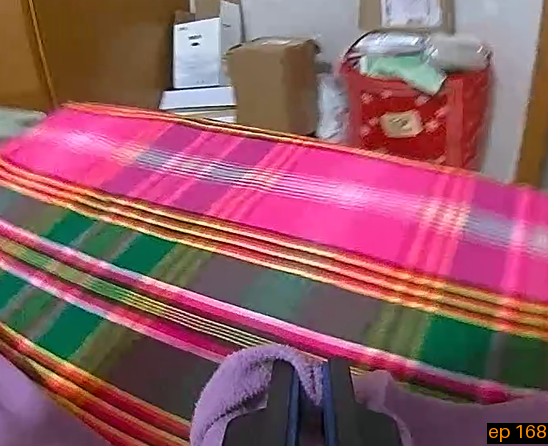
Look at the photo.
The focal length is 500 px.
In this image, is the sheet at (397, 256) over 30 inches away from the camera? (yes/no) no
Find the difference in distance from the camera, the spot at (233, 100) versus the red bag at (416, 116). 7.8 inches
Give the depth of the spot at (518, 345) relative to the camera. 9.4 inches
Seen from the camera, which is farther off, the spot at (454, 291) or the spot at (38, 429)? the spot at (454, 291)
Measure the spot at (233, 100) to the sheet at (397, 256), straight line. 36.0 inches
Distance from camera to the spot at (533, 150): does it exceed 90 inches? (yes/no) no
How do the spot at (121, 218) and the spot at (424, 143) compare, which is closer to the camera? the spot at (121, 218)
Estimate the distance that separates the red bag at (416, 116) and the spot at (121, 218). 29.2 inches
